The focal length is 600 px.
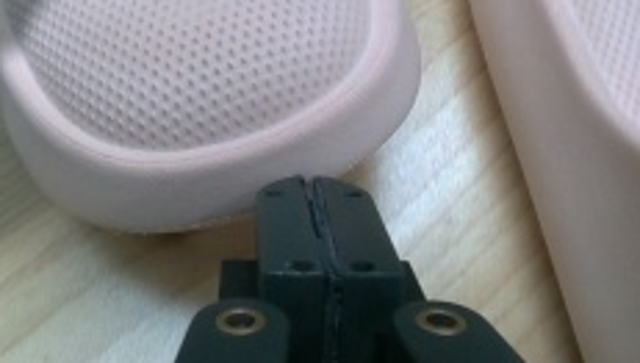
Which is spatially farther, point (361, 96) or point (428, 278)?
point (428, 278)

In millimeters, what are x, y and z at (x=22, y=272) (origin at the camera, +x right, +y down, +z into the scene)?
(-68, 21, 132)

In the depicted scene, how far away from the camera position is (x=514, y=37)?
0.479 ft

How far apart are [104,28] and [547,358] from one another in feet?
0.372

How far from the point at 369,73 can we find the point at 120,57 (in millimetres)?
46

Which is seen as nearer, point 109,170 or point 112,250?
point 109,170

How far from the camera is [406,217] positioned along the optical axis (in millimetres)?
144

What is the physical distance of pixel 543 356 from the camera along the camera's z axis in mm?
132

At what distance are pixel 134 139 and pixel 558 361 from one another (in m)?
0.100

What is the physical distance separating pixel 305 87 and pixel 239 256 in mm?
45

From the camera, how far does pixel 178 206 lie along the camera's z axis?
0.363ft

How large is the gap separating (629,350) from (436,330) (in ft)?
0.196

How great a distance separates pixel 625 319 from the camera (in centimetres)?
11.5

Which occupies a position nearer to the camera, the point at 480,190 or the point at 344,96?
the point at 344,96

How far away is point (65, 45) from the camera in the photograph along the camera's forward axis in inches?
4.39

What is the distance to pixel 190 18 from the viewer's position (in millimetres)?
112

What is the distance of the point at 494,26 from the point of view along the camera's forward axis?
6.03 inches

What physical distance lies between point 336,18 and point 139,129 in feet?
0.137

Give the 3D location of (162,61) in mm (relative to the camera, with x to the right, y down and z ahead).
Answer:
(-29, -21, 109)

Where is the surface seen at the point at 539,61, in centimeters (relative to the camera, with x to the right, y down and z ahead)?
(4.7, -2.5, 13.8)

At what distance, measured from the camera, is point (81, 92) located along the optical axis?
0.359 feet
